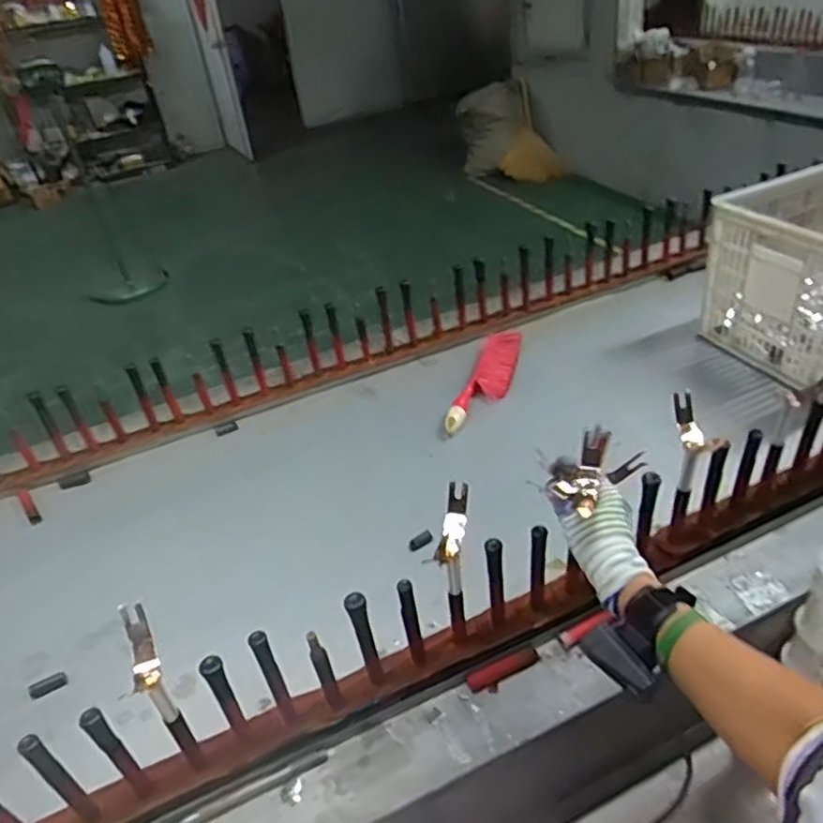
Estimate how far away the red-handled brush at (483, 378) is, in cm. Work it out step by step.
Edges: (510, 330), (453, 435)
True size across the view ~ 21.1 cm
Size in pixels = sqrt((510 - 453)**2 + (435 - 330)**2) = 119 px
Focal length ~ 650 px
Distance from the camera = focal length * true size / size in pixels = 650 * 21.1 / 119 = 115.3 cm
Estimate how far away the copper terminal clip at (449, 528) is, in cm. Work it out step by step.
Edges: (463, 482), (444, 564)
True size across the view ~ 8.5 cm
Size in pixels = sqrt((463 - 444)**2 + (564 - 482)**2) = 84 px
Distance from the camera = focal length * true size / size in pixels = 650 * 8.5 / 84 = 65.8 cm
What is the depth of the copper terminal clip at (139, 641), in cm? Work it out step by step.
Edges: (133, 605), (149, 688)
True size across the view ~ 7.7 cm
Size in pixels = sqrt((149 - 133)**2 + (688 - 605)**2) = 85 px
Distance from the camera = focal length * true size / size in pixels = 650 * 7.7 / 85 = 58.9 cm
